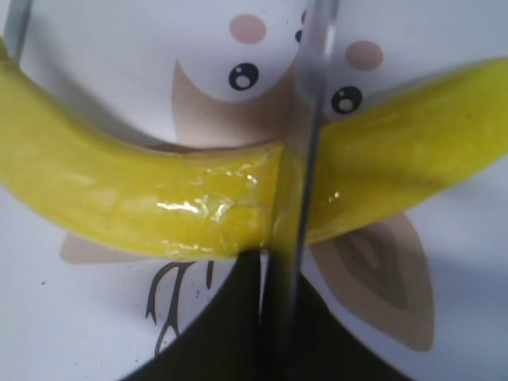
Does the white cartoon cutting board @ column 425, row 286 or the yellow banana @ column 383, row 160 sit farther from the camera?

the white cartoon cutting board

